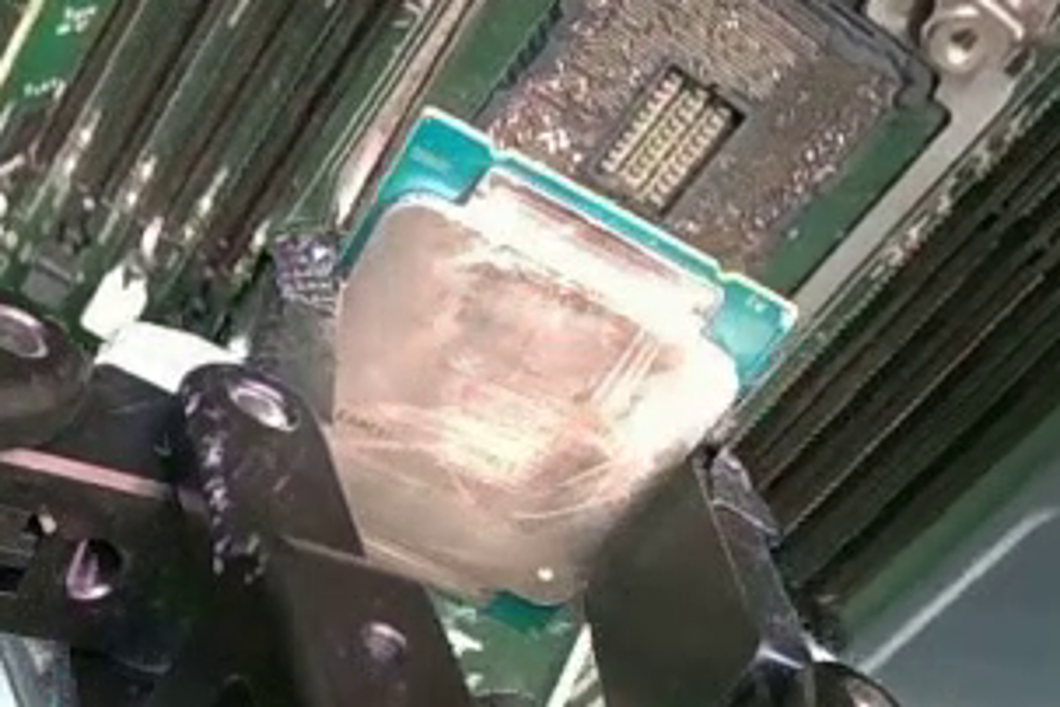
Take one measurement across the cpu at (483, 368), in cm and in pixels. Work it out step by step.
True size ≈ 4.0 cm
Edges: (340, 286), (661, 471)
Size in the image = √((661 - 340)² + (471 - 286)²) = 370 px
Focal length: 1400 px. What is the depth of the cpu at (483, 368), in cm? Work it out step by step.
Depth = focal length · true size / size in the image = 1400 · 4.0 / 370 = 15.1 cm
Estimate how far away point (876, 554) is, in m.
0.25
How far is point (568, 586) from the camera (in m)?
0.16
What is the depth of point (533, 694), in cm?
26.9
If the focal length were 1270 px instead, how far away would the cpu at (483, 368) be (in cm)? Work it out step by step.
Depth = focal length · true size / size in the image = 1270 · 4.0 / 370 = 13.7 cm
